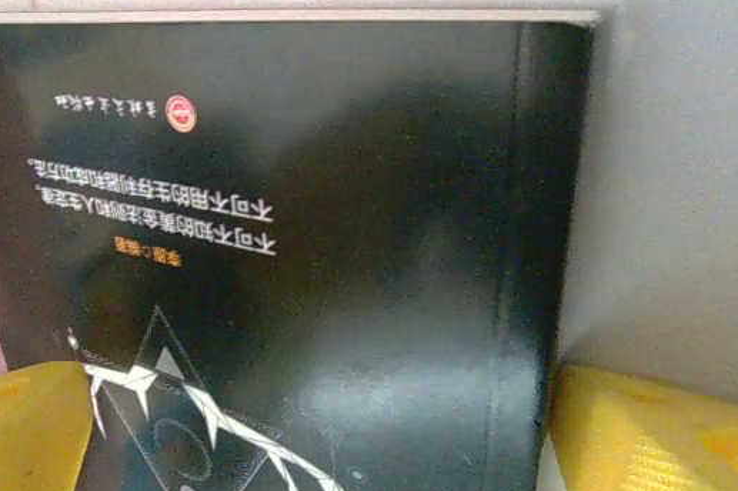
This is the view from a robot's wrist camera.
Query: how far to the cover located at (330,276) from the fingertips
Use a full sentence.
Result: The Euclidean distance from the gripper fingertips to the cover located at (330,276) is 0.021 m.
